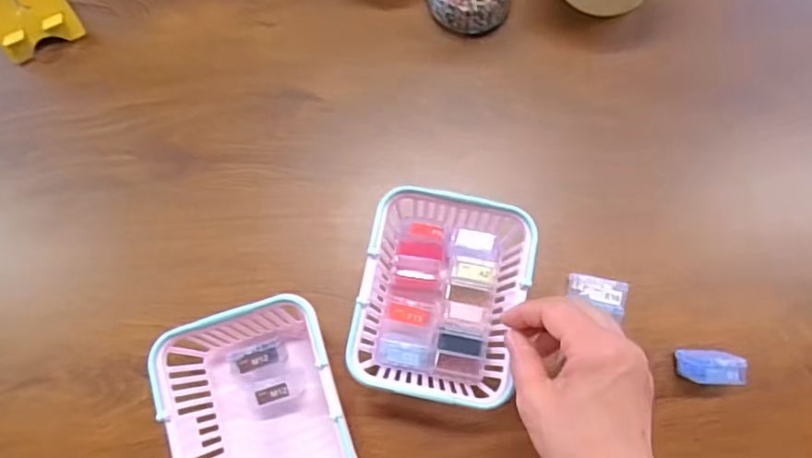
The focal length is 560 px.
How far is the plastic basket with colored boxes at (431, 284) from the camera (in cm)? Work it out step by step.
Opposite edges: (463, 194), (423, 398)
Actual size: about 17.7 cm
Apparent size = sqrt((463 - 423)^2 + (398 - 194)^2) = 208 px
Distance = focal length * actual size / apparent size = 560 * 17.7 / 208 = 47.7 cm
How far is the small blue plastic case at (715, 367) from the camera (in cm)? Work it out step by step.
Opposite edges: (675, 367), (747, 368)
Actual size: about 6.2 cm
Apparent size = sqrt((747 - 675)^2 + (368 - 367)^2) = 72 px
Distance = focal length * actual size / apparent size = 560 * 6.2 / 72 = 48.2 cm
